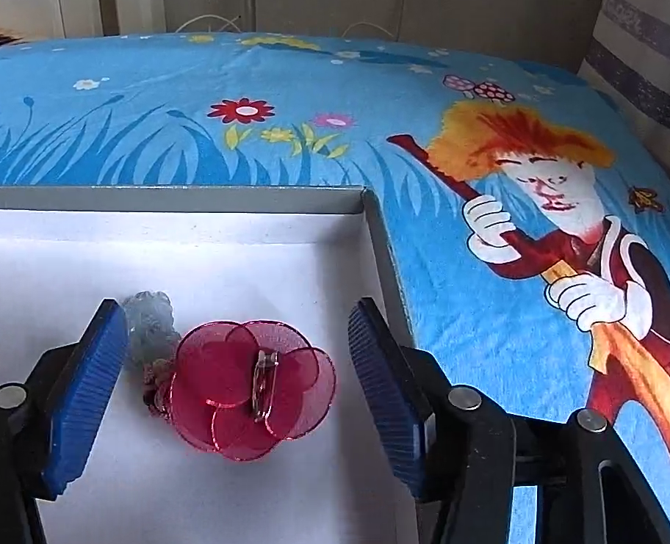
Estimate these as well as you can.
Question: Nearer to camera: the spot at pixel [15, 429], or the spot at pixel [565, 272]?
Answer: the spot at pixel [15, 429]

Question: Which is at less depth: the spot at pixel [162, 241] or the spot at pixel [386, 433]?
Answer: the spot at pixel [386, 433]

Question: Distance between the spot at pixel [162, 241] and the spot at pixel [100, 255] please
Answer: 2.8cm

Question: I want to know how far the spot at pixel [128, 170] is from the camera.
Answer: 22.7cm

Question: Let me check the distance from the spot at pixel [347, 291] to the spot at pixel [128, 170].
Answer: 14.0cm

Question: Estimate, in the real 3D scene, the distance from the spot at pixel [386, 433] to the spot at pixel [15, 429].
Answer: 7.3cm

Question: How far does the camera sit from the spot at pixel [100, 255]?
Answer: 17.6cm

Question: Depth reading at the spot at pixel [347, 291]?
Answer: 18.6cm

